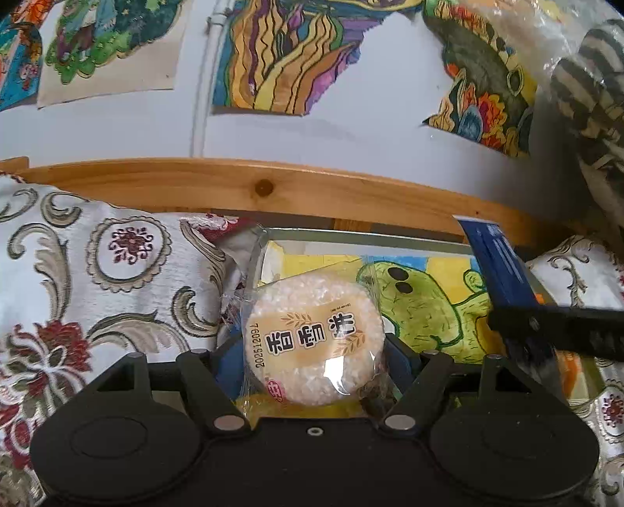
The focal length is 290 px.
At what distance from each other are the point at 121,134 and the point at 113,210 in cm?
18.9

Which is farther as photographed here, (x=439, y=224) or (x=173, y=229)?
(x=439, y=224)

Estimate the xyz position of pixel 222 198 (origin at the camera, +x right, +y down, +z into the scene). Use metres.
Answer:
(-0.100, -0.076, 0.299)

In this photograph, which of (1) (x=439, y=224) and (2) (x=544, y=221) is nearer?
(1) (x=439, y=224)

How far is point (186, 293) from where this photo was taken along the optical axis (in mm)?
194

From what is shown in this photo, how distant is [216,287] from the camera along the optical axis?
0.22 m

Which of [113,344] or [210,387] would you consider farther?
[113,344]

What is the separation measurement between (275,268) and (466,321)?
213 millimetres

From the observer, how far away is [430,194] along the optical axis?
336 mm

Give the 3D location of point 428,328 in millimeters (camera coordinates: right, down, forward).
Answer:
(112, 59, 269)

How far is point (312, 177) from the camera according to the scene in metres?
0.31

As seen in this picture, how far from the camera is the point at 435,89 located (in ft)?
1.12

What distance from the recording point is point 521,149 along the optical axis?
39.4 cm

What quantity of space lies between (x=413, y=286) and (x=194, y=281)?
230 mm

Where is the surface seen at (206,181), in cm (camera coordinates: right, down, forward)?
(-11.7, -9.4, 29.0)

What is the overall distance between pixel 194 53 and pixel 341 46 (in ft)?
0.63

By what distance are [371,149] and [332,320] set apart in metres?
0.30

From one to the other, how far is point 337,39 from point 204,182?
256 millimetres

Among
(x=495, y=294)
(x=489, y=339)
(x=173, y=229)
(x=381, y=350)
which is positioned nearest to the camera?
(x=381, y=350)

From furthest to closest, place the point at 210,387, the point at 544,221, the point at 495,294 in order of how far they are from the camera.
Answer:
the point at 544,221 → the point at 495,294 → the point at 210,387

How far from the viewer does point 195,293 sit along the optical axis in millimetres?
199

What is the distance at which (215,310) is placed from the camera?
0.21 m

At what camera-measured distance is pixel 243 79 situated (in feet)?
0.99
